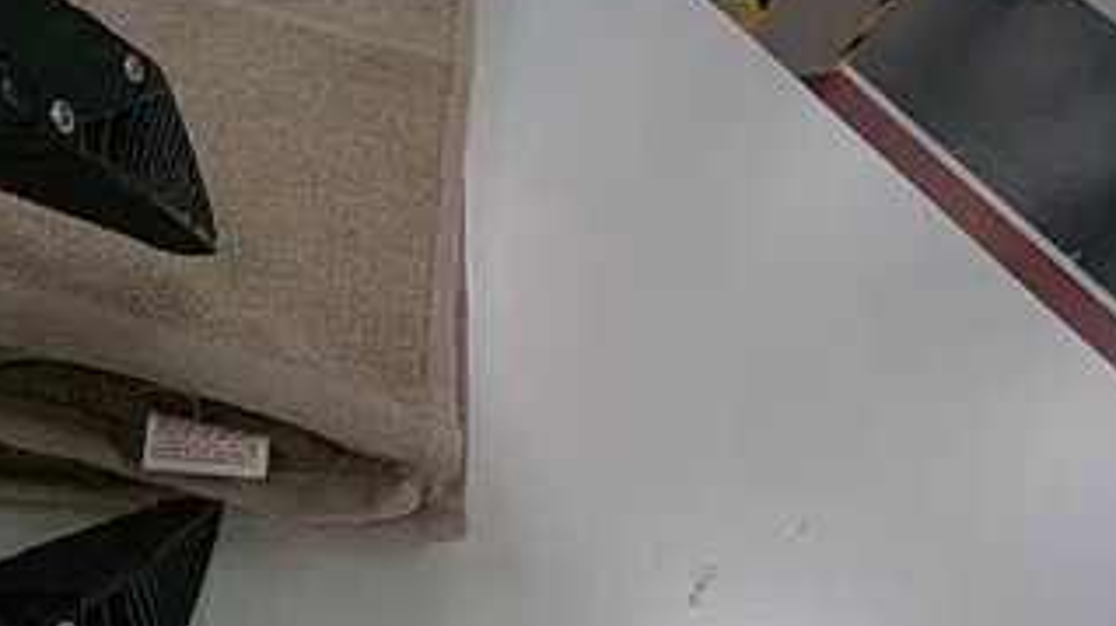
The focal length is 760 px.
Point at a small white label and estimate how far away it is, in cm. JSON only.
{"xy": [204, 449], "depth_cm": 18.3}
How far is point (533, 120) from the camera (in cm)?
35.6
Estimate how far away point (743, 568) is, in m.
0.241
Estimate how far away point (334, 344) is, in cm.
22.6
